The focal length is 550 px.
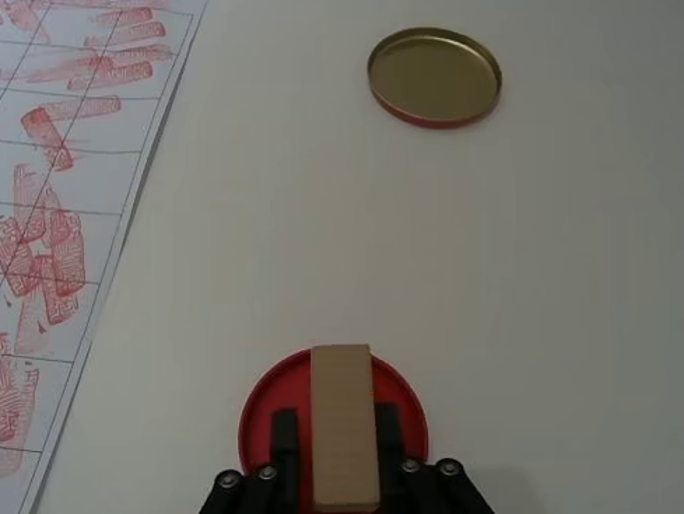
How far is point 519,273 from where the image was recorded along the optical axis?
222 millimetres

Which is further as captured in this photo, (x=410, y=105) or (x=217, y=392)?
(x=410, y=105)

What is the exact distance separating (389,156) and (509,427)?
4.90 inches

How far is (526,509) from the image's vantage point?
17.7 cm

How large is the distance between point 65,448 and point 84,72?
0.18 metres

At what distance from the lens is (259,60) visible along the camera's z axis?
0.27 metres

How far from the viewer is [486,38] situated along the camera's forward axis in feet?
0.96

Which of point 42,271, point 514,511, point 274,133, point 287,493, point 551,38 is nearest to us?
point 287,493

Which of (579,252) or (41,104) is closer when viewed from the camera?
(579,252)

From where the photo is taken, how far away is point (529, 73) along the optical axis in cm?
28.0

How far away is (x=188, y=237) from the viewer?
22.1cm

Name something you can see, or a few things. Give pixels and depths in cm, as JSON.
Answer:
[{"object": "stamp", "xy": [340, 426], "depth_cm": 14.8}, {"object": "red round disc", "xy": [259, 413], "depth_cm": 18.0}]

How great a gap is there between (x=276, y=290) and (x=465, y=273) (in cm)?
7.5

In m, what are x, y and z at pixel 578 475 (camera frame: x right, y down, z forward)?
(0.079, 0.073, 0.184)

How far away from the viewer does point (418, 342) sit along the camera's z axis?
0.671 ft

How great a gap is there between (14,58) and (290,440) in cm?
23.8

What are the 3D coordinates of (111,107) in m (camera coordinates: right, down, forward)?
(-0.107, -0.069, 0.254)

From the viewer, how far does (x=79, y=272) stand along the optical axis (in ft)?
0.69
